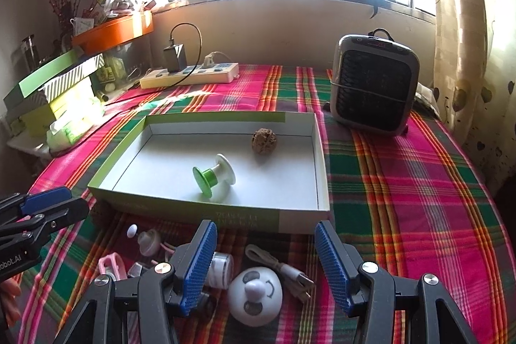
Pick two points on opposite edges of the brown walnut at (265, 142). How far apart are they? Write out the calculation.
Actual span ≈ 2.9 cm
Edges: (251, 142), (277, 142)
Apparent span = 277 − 251 = 26 px
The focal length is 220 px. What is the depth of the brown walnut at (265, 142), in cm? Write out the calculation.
Distance = focal length × actual span / apparent span = 220 × 2.9 / 26 = 24.5 cm
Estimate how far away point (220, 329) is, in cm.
12.3
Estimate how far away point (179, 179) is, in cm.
23.1
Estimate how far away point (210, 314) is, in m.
0.13
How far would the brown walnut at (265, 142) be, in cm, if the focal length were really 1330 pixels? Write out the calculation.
Distance = focal length × actual span / apparent span = 1330 × 2.9 / 26 = 148.3 cm
